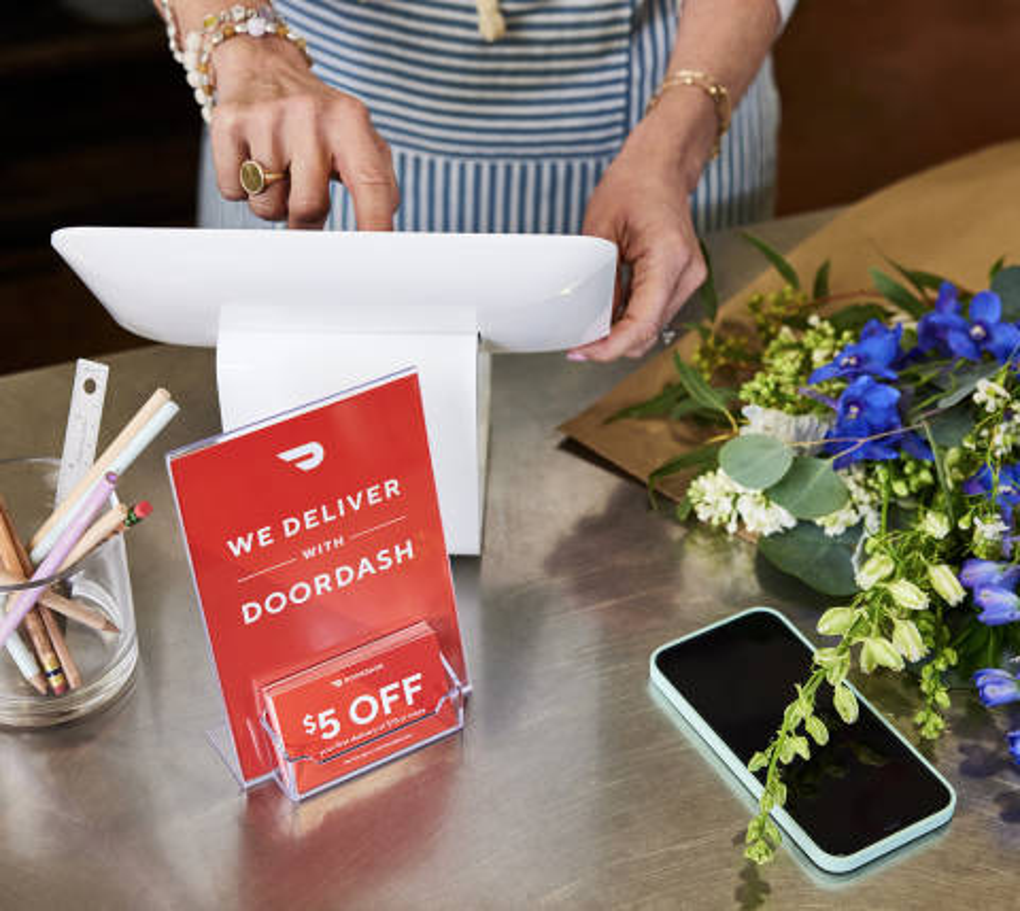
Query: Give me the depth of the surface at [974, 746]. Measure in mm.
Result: 888 millimeters
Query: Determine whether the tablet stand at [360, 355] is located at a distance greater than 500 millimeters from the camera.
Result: yes
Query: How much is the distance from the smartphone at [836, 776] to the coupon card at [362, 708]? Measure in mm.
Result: 208 millimeters
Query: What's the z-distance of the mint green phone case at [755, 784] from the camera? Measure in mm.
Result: 853 millimeters
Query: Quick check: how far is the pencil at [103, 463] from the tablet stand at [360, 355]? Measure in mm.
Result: 130 millimeters
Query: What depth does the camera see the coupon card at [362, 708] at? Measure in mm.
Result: 847 millimeters
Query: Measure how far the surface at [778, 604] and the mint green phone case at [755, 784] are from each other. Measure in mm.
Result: 126 millimeters
